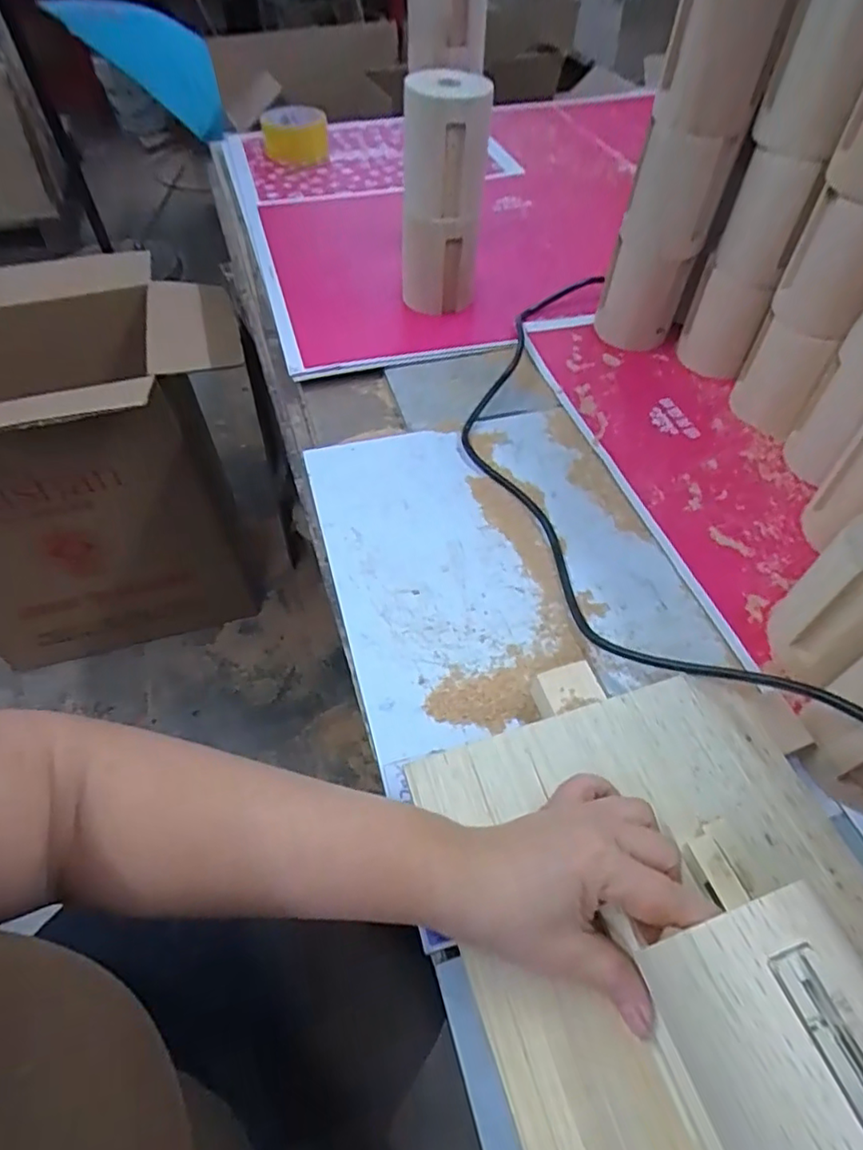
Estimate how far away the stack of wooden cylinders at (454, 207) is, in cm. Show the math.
Opposite edges: (449, 68), (446, 314)
True size: about 26.1 cm
Size in pixels = sqrt((449 - 446)^2 + (314 - 68)^2) = 246 px
Focal length: about 610 px
Distance from the camera = focal length * true size / size in pixels = 610 * 26.1 / 246 = 64.7 cm
